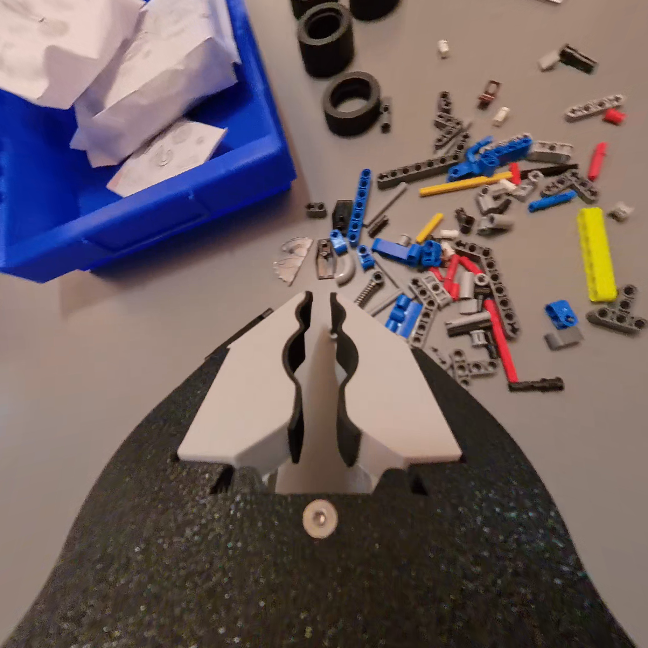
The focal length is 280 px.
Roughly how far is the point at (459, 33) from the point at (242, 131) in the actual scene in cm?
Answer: A string stretched from the point at (459, 33) to the point at (242, 131) would measure 18.1cm.
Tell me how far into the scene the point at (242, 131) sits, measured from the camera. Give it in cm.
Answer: The depth at the point at (242, 131) is 23.2cm.
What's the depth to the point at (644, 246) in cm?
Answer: Relative to the camera, the point at (644, 246) sits at a depth of 16.0cm.
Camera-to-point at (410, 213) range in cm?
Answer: Relative to the camera, the point at (410, 213) sits at a depth of 19.1cm.
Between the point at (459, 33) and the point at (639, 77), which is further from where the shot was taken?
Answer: Between the point at (639, 77) and the point at (459, 33), the object deeper in the scene is the point at (459, 33).
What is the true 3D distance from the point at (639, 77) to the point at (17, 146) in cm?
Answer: A straight line from the point at (639, 77) to the point at (17, 146) would be 43.5cm long.
